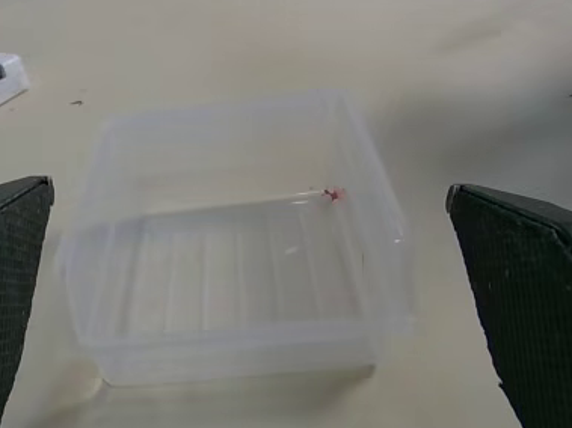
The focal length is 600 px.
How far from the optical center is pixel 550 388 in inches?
3.14

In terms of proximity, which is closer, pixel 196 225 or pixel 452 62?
pixel 196 225

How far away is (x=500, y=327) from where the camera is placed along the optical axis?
0.092m

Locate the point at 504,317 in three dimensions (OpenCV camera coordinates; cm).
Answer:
(3.1, 1.5, 9.0)

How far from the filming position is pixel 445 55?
1.146ft

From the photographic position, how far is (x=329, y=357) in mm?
181

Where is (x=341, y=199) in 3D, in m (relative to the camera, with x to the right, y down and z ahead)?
(0.022, -0.006, 0.244)

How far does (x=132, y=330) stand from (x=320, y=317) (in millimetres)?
61

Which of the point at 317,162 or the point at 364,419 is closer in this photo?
the point at 364,419

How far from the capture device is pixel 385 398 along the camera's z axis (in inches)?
6.60

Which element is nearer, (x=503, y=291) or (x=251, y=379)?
(x=503, y=291)

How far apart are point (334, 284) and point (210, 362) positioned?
0.050 m

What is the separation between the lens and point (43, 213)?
0.316 feet

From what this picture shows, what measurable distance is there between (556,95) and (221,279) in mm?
190

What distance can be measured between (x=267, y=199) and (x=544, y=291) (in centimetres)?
17.5

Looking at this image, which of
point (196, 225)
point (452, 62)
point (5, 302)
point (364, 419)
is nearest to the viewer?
point (5, 302)

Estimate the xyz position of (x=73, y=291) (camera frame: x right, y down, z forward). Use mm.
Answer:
(-71, 26, 195)

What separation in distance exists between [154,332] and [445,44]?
0.259 metres

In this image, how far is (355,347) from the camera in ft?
0.593

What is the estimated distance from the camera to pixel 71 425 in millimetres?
166

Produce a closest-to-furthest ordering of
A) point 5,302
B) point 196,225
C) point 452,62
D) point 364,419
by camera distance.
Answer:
point 5,302
point 364,419
point 196,225
point 452,62

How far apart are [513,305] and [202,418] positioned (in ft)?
0.344

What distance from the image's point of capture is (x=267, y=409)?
0.168 metres
